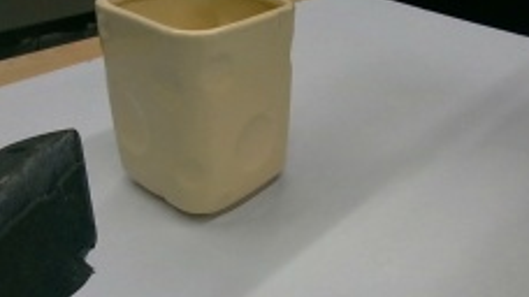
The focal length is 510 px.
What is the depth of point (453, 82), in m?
0.468
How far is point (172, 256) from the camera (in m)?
0.260
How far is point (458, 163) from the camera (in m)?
0.353
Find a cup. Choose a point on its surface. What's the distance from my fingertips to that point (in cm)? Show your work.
Where the fingertips would meet: pixel (326, 145), depth ≈ 10.8 cm
Cup: pixel (196, 33), depth ≈ 22.0 cm
Ahead = object depth - fingertip depth = 22.0 - 10.8 = 11.2 cm
Right of the fingertips ≈ -5.2 cm
Down from the fingertips ≈ -5.4 cm
Total distance = sqrt(ahead^2 + right^2 + down^2) = sqrt(11.2^2 + (-5.2)^2 + (-5.4)^2) = 13.5 cm
